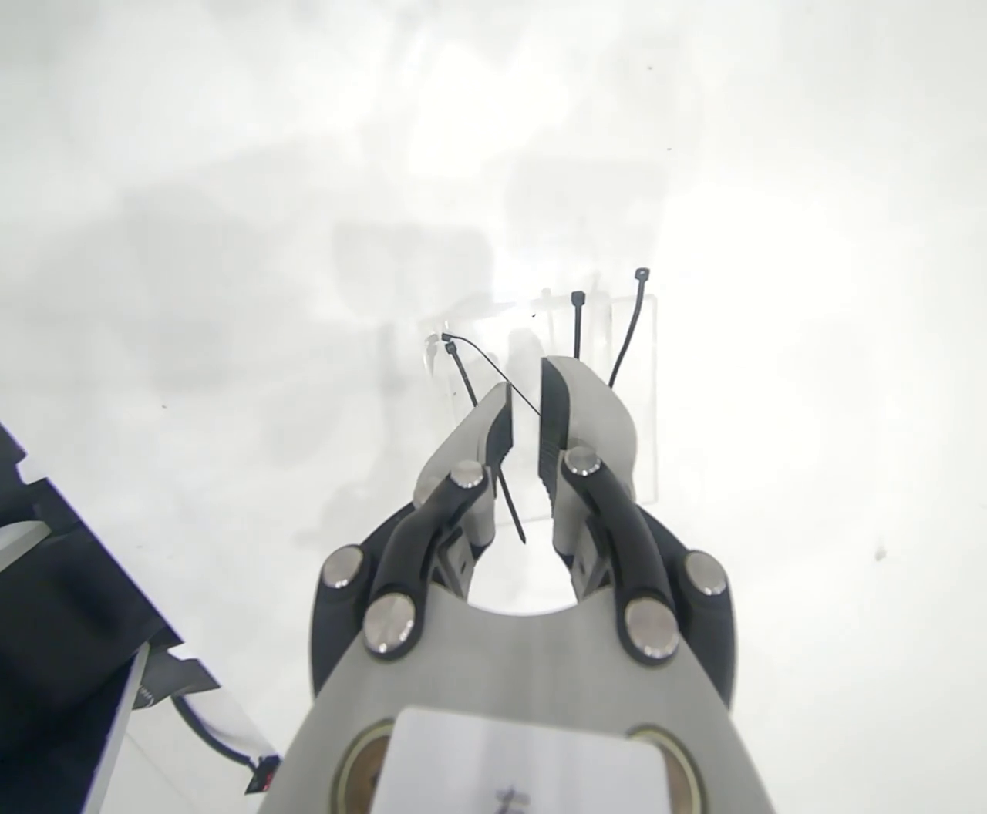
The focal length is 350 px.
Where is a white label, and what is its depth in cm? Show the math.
Location: (447, 761)
Opposite edges: (385, 760), (663, 760)
Size in the image = 663 - 385 = 278 px
Physical size ≈ 3.6 cm
Depth = focal length × physical size / size in the image = 350 × 3.6 / 278 = 4.5 cm
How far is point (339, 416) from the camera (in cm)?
17.0
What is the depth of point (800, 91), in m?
0.16
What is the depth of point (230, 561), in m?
0.18
